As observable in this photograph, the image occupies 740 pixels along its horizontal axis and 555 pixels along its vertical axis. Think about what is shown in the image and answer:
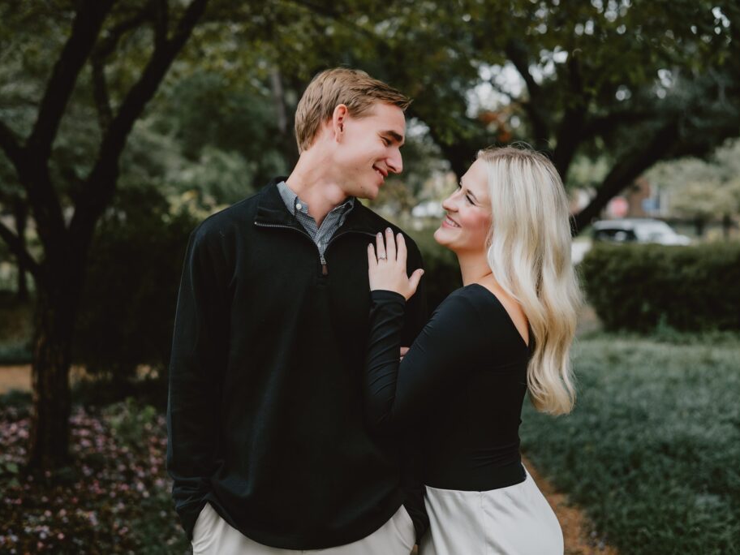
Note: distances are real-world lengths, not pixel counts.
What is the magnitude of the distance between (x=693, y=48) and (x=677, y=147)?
19.6 ft

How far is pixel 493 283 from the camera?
2.20m

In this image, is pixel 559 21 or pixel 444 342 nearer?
pixel 444 342

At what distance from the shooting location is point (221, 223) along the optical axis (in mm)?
2100

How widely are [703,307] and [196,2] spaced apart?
364 inches

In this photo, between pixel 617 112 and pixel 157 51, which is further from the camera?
pixel 617 112

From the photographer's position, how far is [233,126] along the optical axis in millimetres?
20936

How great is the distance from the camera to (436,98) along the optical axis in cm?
699

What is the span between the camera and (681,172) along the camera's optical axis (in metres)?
58.3

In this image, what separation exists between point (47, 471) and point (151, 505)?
804mm

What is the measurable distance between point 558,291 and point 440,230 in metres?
0.45

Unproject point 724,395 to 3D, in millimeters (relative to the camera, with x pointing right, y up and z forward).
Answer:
(3414, -1136, 6639)

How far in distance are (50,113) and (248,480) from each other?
3670 millimetres

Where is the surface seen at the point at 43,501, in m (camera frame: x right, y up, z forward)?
(-2.27, -1.55, 4.74)

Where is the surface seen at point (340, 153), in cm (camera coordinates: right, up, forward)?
(-10, 40, 222)

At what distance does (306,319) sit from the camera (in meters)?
2.04

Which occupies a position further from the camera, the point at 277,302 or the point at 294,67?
the point at 294,67

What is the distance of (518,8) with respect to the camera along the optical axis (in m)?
5.12

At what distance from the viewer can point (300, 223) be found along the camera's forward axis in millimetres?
2166

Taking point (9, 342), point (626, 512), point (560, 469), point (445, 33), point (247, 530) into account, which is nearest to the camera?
point (247, 530)

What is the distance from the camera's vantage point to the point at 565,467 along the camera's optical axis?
5625mm

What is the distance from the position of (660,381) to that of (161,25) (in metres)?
6.05

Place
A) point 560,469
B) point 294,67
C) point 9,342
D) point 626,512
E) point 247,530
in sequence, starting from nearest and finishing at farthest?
point 247,530, point 626,512, point 560,469, point 294,67, point 9,342
